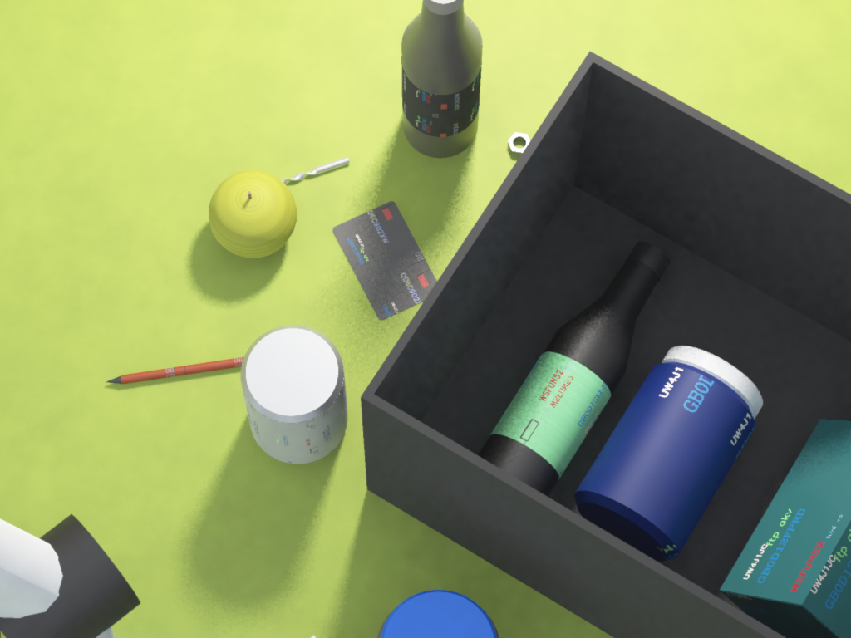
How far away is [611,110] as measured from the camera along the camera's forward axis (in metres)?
1.72

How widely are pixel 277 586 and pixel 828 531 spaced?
1.326 feet

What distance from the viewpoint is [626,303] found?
5.889 ft

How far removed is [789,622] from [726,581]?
57mm

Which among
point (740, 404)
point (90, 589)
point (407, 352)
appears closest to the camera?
point (90, 589)

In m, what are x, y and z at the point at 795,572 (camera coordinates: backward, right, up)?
(-1.679, 0.259, -0.178)

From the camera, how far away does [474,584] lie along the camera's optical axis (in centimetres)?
177.0

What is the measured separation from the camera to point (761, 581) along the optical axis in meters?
1.70

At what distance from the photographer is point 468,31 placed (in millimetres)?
1740

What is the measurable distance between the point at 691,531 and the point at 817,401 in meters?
0.16

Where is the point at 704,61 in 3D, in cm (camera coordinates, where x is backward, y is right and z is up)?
(-191.9, 22.3, 20.6)

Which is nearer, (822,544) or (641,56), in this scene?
(822,544)

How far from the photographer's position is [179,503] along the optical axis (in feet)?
5.87

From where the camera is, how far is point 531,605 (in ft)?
5.79

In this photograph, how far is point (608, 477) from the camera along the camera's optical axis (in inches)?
67.49

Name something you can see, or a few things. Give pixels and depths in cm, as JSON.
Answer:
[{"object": "can", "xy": [295, 394], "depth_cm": 170.4}, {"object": "nut", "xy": [517, 138], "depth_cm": 188.9}]

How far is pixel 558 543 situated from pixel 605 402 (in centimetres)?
18.6

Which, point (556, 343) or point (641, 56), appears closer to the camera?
point (556, 343)
